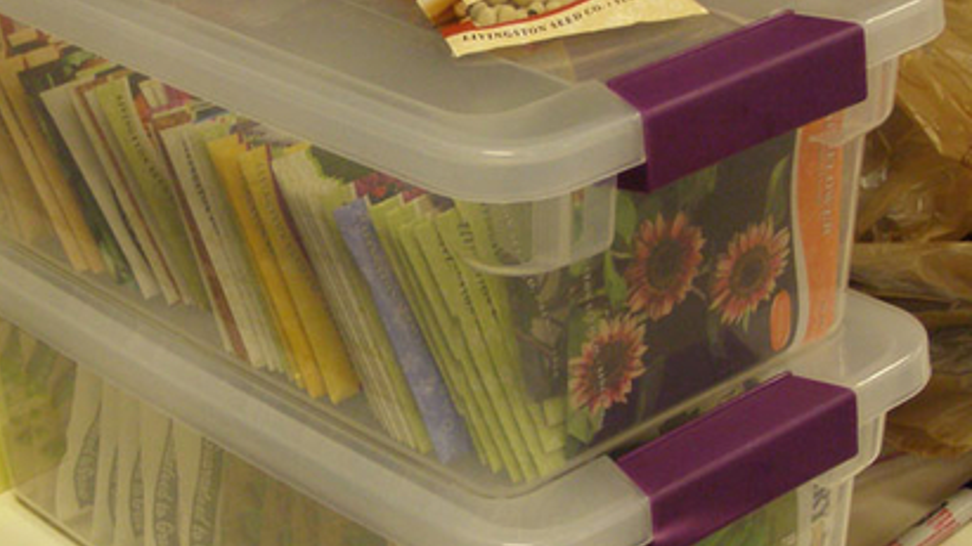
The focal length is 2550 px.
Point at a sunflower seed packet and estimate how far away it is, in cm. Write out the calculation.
Position in the image: (705, 284)
Edge pixels: (568, 414), (840, 154)
Size in pixels = sqrt((840 - 568)^2 + (414 - 154)^2) = 376 px
True size ≈ 11.6 cm
Depth = focal length * true size / size in pixels = 2550 * 11.6 / 376 = 78.7 cm
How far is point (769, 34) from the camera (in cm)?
76.5
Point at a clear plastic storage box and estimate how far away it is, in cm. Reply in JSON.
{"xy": [419, 157], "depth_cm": 73.9}
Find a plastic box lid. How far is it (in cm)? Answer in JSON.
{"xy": [398, 60], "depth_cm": 78.2}
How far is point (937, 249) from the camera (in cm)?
88.2
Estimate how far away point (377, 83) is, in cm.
76.7
